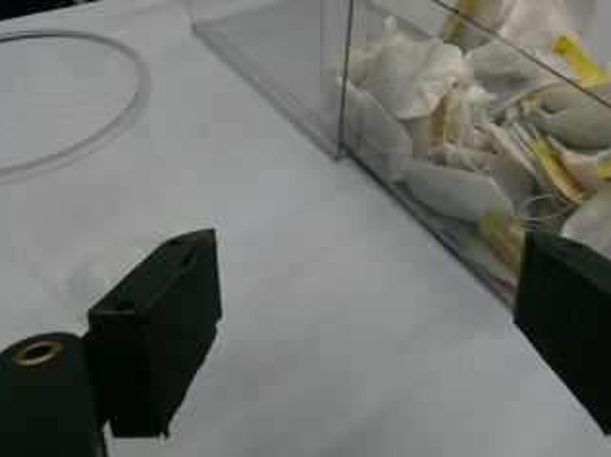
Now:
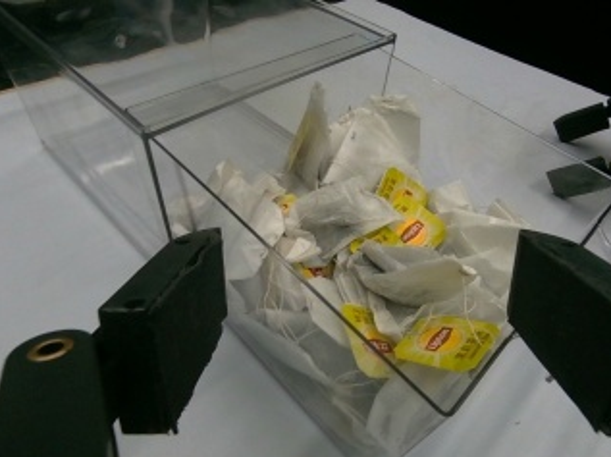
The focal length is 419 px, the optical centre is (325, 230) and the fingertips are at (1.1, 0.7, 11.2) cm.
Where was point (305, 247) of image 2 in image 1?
[480, 93]
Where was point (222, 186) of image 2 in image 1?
[388, 41]
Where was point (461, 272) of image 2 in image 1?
out of view
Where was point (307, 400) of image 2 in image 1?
[466, 248]
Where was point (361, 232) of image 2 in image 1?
[535, 86]
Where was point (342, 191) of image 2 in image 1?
[520, 42]
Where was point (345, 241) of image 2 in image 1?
[517, 96]
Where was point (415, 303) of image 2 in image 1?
[604, 144]
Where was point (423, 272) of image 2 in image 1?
out of view
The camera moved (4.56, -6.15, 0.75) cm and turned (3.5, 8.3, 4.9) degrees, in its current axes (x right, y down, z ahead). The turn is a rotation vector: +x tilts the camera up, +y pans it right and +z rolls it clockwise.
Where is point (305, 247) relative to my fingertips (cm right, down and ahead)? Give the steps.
Same point in image 1: (480, 93)
Lens distortion: small
Without the rotation = (480, 93) rotated by (-3.5, -8.3, -4.9) degrees = (402, 116)
Parallax in y = 116 − 247 = -131 px
Pixels from centre = 116 − 230 = -114 px
Depth = (focal length × move down − pixels from centre × move ahead) ÷ parallax = (419 × (-6.15) − (-114) × 0.75) ÷ (-131) = (-2576.85 − (-85.5)) ÷ (-131) = -2491.35 ÷ (-131) = 19.0 cm
Right of the camera = (x − centre x) × depth ÷ focal length = (305 − 325) × 19.0 ÷ 419 = -0.9 cm
Down from the camera = (y − centre y) × depth ÷ focal length = (247 − 230) × 19.0 ÷ 419 = 0.8 cm
Offset = (right, down, depth) − fingertips = (-0.9, 0.8, 19.0) − (1.1, 0.7, 11.2) = (-2.0, 0.1, 7.8) cm
Is that point where the fingertips would close? no
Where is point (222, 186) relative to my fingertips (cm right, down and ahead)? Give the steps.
Same point in image 1: (388, 41)
Lens distortion: small
Without the rotation = (388, 41) rotated by (-3.5, -8.3, -4.9) degrees = (311, 70)
Parallax in y = 70 − 186 = -116 px
Pixels from centre = 70 − 230 = -160 px
Depth = (focal length × move down − pixels from centre × move ahead) ÷ parallax = (419 × (-6.15) − (-160) × 0.75) ÷ (-116) = (-2576.85 − (-120)) ÷ (-116) = -2456.85 ÷ (-116) = 21.2 cm
Right of the camera = (x − centre x) × depth ÷ focal length = (222 − 325) × 21.2 ÷ 419 = -5.2 cm
Down from the camera = (y − centre y) × depth ÷ focal length = (186 − 230) × 21.2 ÷ 419 = -2.2 cm
Offset = (right, down, depth) − fingertips = (-5.2, -2.2, 21.2) − (1.1, 0.7, 11.2) = (-6.3, -2.9, 10.0) cm
Is that point where the fingertips would close? no
